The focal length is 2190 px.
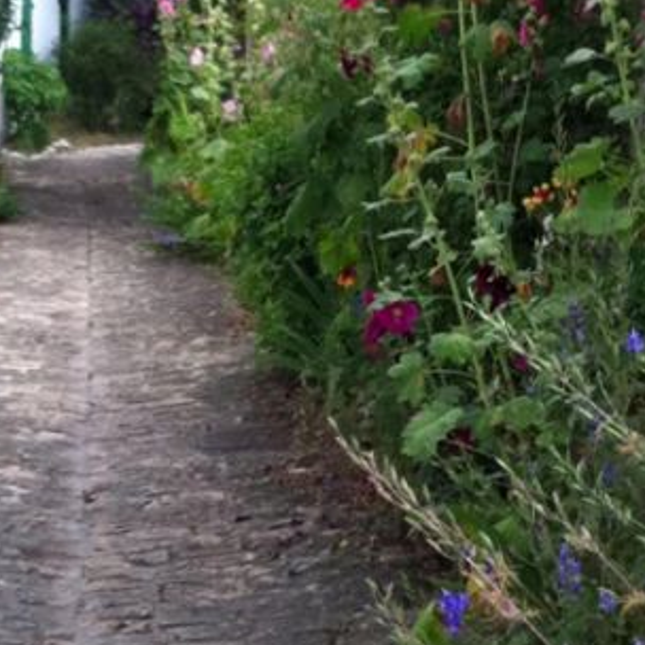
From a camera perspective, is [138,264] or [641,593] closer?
[641,593]

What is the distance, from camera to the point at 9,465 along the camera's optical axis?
7.89 meters

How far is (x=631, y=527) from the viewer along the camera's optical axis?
443cm

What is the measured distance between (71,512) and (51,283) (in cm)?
563

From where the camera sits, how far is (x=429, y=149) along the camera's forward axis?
20.1 ft

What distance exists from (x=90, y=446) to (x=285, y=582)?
7.46 ft

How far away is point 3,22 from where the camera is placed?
17.5 m

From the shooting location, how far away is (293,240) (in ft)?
26.6

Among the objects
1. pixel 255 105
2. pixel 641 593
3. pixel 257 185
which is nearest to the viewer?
pixel 641 593

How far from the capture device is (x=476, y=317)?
5743 millimetres

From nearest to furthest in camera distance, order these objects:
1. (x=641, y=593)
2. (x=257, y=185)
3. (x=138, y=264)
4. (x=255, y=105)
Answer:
(x=641, y=593) < (x=257, y=185) < (x=255, y=105) < (x=138, y=264)

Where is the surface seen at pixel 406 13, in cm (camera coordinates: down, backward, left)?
(-81, -577, -22)

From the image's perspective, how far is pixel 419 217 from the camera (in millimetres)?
6398

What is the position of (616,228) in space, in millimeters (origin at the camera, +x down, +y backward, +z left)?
(-211, -4900, -655)

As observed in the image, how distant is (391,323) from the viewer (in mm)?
5723

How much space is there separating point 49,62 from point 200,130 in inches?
551

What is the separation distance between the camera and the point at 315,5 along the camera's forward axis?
25.2ft

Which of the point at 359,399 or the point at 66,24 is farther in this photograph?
the point at 66,24

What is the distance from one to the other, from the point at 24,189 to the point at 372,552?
1284 centimetres

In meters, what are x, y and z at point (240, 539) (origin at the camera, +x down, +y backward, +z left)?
(0.67, -6.76, 0.25)

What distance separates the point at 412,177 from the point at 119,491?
2.60 meters

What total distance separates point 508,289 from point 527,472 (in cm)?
99
